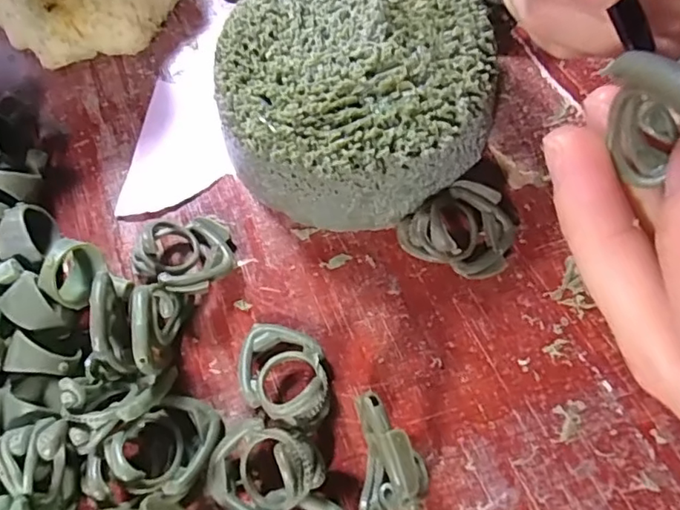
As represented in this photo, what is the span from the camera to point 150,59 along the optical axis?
242 mm

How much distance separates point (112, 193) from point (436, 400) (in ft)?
0.502

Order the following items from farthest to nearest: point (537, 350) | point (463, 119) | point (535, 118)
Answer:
point (535, 118), point (537, 350), point (463, 119)

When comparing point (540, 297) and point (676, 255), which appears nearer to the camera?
point (676, 255)

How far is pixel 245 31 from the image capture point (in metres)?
0.192

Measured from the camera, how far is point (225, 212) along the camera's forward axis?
22.1 cm

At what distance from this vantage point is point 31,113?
237 mm

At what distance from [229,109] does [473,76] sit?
0.085 m

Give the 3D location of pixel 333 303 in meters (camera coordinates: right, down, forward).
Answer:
(-0.003, 0.017, 0.210)

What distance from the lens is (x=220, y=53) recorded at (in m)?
0.194

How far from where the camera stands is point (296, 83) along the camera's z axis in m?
0.185

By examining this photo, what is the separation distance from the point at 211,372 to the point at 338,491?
0.059 m

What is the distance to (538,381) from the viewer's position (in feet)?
0.660

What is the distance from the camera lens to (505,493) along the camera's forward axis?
193mm

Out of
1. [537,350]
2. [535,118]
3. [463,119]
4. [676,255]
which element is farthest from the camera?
[535,118]

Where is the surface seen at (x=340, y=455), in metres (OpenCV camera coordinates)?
(-0.001, 0.066, 0.198)

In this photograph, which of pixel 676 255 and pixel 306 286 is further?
pixel 306 286

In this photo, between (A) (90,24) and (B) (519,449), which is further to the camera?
(A) (90,24)

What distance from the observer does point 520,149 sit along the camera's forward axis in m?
0.223

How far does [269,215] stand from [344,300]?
45 millimetres

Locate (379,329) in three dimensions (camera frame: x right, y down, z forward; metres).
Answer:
(0.013, 0.026, 0.207)

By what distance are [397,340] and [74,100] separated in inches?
7.09
